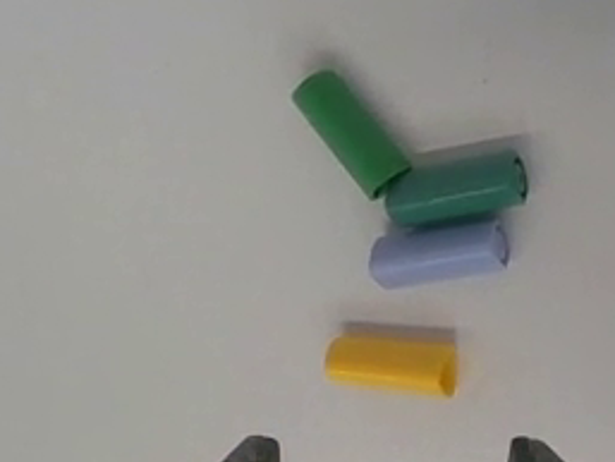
Q1. Which is closer: the spot at (460, 195), the spot at (99, 1)?
A. the spot at (460, 195)
B. the spot at (99, 1)
A1. A. the spot at (460, 195)

Q2. Of the spot at (561, 305) and the spot at (139, 264), which one is farther from the camera?
A. the spot at (139, 264)
B. the spot at (561, 305)
A2. A. the spot at (139, 264)

Q3. What depth does the camera see the spot at (455, 3) at?
A. 228 mm
B. 491 mm
C. 49 mm
D. 106 mm
A3. A. 228 mm

Q4. Compute the depth of the spot at (510, 87) in camera coordinates.
A. 130 mm
B. 388 mm
C. 225 mm
D. 669 mm
A4. C. 225 mm

Q5. Need depth of the spot at (446, 379) from the camera.
A. 126 mm
B. 235 mm
A5. B. 235 mm

Q6. How far is the spot at (139, 264) from the spot at (510, 87)?
A. 208 mm
B. 110 mm
A6. B. 110 mm

